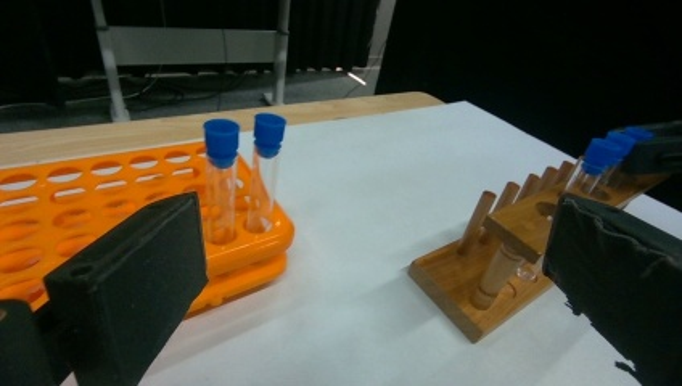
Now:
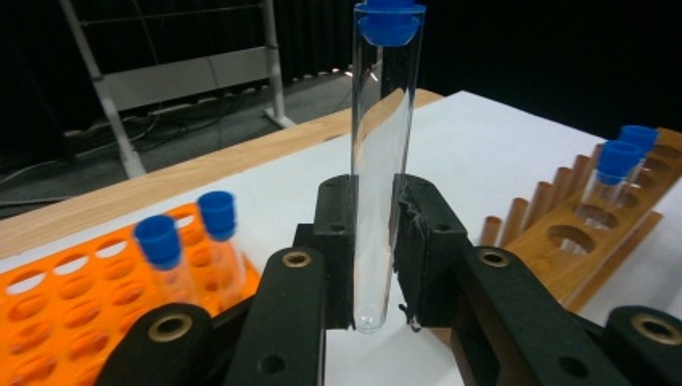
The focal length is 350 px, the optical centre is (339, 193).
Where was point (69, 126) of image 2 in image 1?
[63, 72]
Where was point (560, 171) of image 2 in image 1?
[548, 169]
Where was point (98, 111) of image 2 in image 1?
[97, 62]
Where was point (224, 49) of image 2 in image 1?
[234, 26]
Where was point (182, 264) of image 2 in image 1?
[233, 168]
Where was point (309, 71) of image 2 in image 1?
[313, 65]
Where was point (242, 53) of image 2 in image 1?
[252, 33]
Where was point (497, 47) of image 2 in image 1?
[499, 73]
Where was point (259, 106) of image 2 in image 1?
[259, 90]
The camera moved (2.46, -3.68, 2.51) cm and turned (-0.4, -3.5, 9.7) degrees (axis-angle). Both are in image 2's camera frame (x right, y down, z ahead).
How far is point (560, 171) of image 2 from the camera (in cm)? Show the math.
In image 1: (548, 169)
Lens distortion: small
Without the rotation = (548, 169) rotated by (0.4, 3.5, -9.7) degrees = (571, 127)
Shift in y = 127 - 171 = -44 px
Pixels from centre = 127 - 193 = -66 px
Depth = (focal length * move down - pixels from centre * move ahead) / shift = (350 * (-3.68) - (-66) * 2.51) / (-44) = (-1288 - (-165.66)) / (-44) = -1122.34 / (-44) = 25.5 cm
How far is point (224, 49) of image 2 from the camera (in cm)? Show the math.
In image 1: (234, 26)
Lens distortion: small
Without the rotation = (234, 26) rotated by (0.4, 3.5, -9.7) degrees = (230, 44)
Shift in x = 230 - 224 = 6 px, too small to triangulate
Depth by eye ~ 190.9 cm
